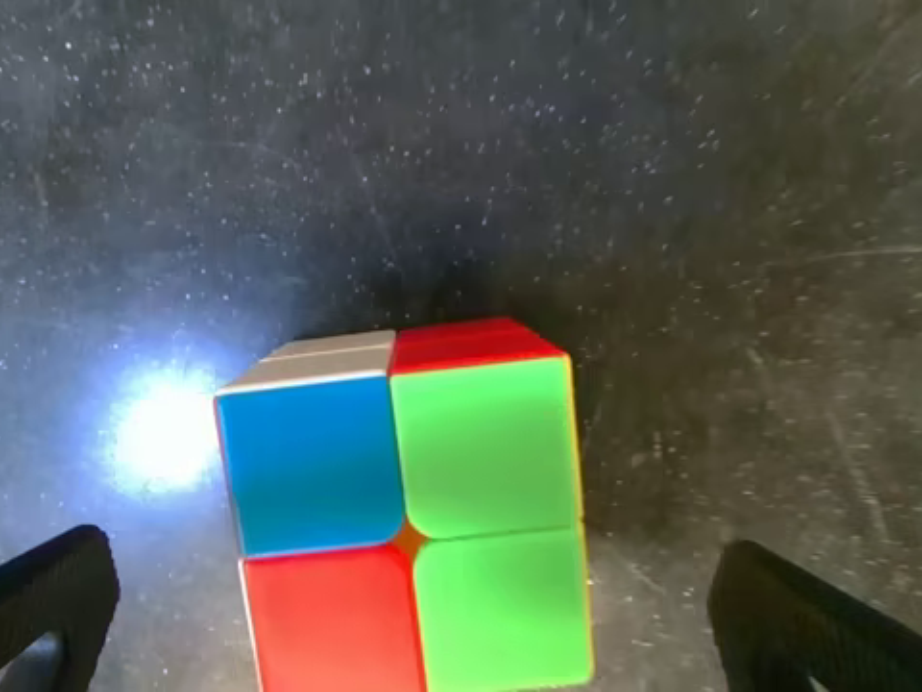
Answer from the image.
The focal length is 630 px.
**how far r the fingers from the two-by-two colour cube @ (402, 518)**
0.6 in

